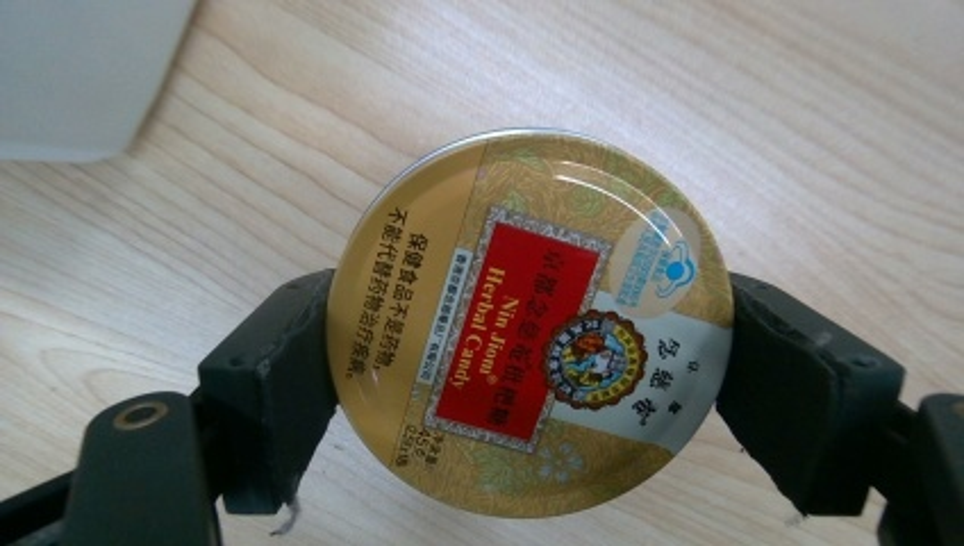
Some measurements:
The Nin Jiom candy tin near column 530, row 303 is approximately seven centimetres in width.
